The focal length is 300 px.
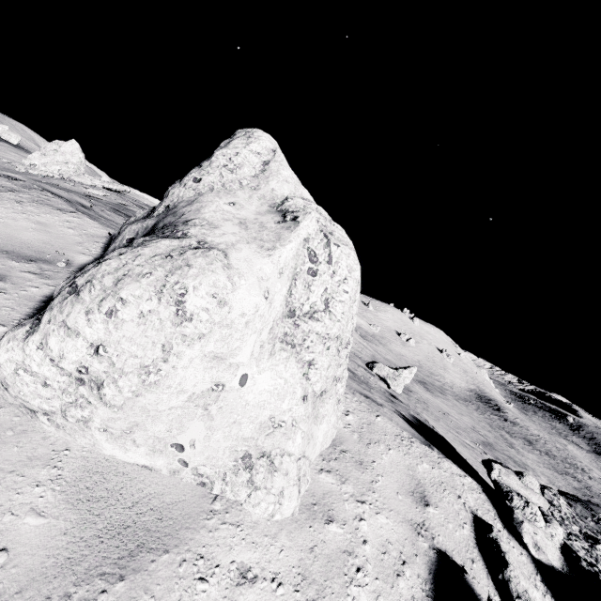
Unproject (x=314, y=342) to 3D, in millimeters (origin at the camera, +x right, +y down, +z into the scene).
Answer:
(103, 316, 2273)

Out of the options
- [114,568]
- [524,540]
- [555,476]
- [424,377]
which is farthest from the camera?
[424,377]

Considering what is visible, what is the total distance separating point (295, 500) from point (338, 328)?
129 centimetres

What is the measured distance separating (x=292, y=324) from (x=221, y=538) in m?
1.39

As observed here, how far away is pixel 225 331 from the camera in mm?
1708

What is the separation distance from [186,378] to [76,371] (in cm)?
53

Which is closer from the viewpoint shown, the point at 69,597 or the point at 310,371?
the point at 69,597

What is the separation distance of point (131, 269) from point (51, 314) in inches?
17.9

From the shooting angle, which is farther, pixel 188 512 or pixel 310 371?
pixel 310 371

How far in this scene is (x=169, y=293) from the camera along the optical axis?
154 centimetres

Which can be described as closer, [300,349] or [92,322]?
[92,322]

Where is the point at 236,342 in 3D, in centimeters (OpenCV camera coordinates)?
(-39, 25, 180)

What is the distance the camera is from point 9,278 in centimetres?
340

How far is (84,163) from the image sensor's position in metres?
25.0

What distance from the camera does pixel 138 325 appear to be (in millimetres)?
1482

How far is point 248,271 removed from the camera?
1807mm

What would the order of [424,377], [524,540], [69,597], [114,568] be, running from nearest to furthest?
[69,597] < [114,568] < [524,540] < [424,377]

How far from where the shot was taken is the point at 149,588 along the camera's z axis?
1492mm

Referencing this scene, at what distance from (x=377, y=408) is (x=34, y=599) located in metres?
4.12

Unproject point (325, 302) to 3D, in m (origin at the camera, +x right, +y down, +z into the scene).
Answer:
(0.19, 0.02, 2.31)

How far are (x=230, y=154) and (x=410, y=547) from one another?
3800 millimetres

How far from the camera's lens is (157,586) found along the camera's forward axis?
1.51m

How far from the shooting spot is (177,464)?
6.46ft
